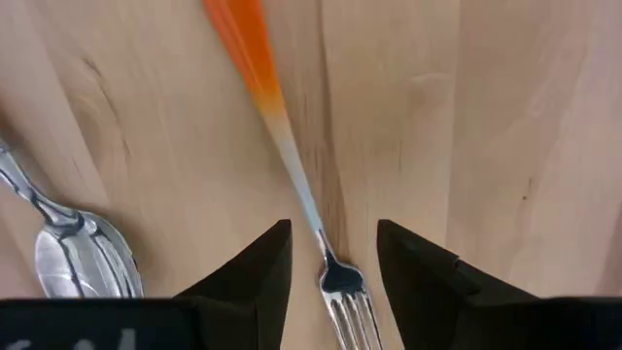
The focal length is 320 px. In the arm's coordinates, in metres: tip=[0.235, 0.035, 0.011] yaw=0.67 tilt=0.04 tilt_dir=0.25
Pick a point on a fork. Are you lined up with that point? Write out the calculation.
Fork: pixel (291, 166)
Going straight down, the gripper lands at: (333, 208)
Error right in the picture ≈ -0.016 m
Error up in the picture ≈ 0.018 m
Picture right, in the arm's axes = (cos(yaw), sin(yaw)) = (cos(0.67), sin(0.67)) = (0.784, 0.621)
Picture up, in the arm's axes = (-sin(yaw), cos(yaw)) = (-0.621, 0.784)
Move = error right * picture right + error up * picture up = -0.016 * (0.784, 0.621) + 0.018 * (-0.621, 0.784) = (-0.024, 0.004) m
Goal = tip + move = (0.235, 0.035) + (-0.024, 0.004) = (0.211, 0.039) m
Distance to move = sqrt((-0.024)^2 + 0.004^2) = 0.024 m
Lined up (within 0.02 m)? 0.024 >= 0.02, so no
